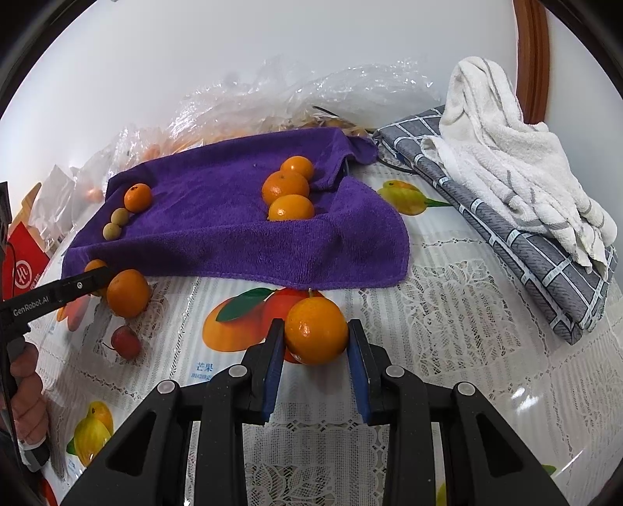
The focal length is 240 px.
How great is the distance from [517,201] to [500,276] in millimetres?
65

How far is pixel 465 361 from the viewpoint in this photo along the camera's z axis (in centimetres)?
11.0

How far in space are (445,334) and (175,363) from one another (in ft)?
0.550

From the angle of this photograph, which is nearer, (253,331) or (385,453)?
(385,453)

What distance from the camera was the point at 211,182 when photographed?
0.888 ft

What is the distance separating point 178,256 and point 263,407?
0.141 metres

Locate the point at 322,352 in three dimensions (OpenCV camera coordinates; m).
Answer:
(0.003, 0.037, 0.098)

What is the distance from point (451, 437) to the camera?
0.050 meters

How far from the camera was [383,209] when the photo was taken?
145 mm

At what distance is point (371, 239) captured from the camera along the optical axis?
14.3 cm

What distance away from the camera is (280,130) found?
309mm

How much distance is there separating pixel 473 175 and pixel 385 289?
0.135m

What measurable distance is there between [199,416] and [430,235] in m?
0.192

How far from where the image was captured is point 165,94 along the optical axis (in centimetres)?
31.3

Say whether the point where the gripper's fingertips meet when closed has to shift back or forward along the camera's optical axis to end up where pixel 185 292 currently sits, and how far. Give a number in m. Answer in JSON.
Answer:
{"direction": "forward", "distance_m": 0.033}

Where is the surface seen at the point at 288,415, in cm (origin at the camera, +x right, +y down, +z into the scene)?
(-1.4, 7.6, 10.4)

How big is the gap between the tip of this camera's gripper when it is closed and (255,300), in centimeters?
5.0

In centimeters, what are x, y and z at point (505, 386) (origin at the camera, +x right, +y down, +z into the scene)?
(10.9, 7.0, 9.2)

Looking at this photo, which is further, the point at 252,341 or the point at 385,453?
the point at 252,341

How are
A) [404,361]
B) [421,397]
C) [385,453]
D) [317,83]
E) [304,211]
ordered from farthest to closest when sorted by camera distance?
[317,83] → [304,211] → [404,361] → [385,453] → [421,397]

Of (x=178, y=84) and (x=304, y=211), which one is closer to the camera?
(x=304, y=211)

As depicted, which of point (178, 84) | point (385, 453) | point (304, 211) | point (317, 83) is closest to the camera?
point (385, 453)

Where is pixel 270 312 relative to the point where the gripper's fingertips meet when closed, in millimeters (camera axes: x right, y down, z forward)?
(-29, -7, 17)

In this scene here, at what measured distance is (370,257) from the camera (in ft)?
0.483

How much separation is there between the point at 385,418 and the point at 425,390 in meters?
0.015

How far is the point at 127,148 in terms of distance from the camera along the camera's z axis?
0.304 m

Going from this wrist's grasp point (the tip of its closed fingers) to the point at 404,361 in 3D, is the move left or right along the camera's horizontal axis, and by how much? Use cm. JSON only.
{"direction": "right", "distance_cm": 4.7}
